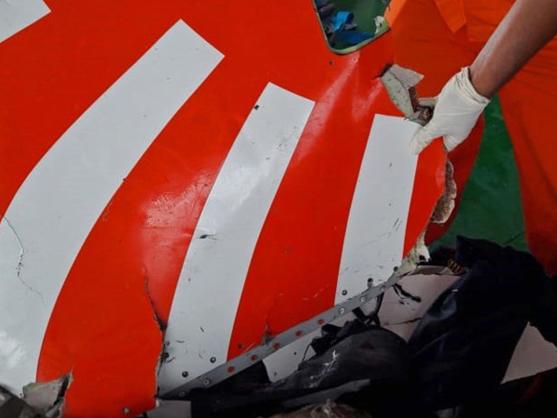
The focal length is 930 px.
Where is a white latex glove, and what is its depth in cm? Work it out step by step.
Position in the image: (451, 113)
Opposite edges: (415, 154), (472, 83)
Apparent size = √((472 − 415)² + (154 − 83)²) = 91 px
Real size ≈ 12.2 cm
Depth = focal length × real size / apparent size = 930 × 12.2 / 91 = 124.7 cm
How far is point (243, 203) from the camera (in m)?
1.129
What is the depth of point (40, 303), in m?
1.103
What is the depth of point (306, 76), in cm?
110.7
